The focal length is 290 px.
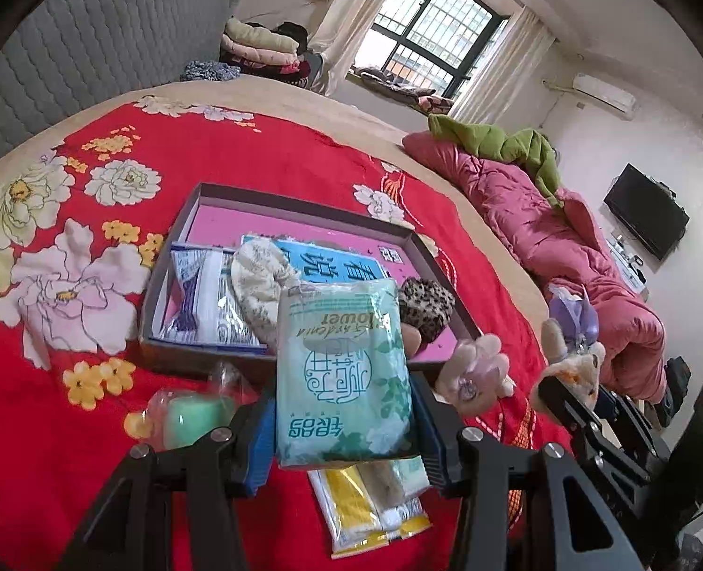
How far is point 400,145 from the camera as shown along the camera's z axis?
114.4 centimetres

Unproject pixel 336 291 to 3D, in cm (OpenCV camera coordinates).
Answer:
(-0.6, 0.2, 11.6)

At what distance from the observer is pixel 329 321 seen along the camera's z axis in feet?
0.357

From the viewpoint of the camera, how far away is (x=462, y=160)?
0.970 meters

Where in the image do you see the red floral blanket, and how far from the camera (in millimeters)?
(281, 164), 445 millimeters

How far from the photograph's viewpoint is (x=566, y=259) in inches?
25.61

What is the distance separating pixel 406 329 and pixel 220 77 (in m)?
1.367

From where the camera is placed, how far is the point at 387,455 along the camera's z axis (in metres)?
0.085

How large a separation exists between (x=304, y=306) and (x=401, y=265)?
27.8 centimetres

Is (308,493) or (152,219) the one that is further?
(152,219)

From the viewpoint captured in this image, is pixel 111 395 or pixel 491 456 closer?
pixel 491 456

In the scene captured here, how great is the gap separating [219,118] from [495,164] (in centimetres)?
94.9

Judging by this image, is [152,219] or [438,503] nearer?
[438,503]

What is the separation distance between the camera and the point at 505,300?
45.1 centimetres

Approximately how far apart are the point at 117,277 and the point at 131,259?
2.1cm

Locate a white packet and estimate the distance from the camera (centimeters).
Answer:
(206, 300), 16.7 centimeters

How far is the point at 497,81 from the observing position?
7.216ft

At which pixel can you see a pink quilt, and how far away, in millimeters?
(563,248), 680 millimeters

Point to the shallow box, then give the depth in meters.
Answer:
[305,206], 0.344 meters

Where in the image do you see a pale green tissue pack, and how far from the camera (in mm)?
(344,375), 98 mm

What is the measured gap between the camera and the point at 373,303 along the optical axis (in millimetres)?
113

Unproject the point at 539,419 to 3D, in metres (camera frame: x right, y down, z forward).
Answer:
(0.211, 0.144, 0.246)
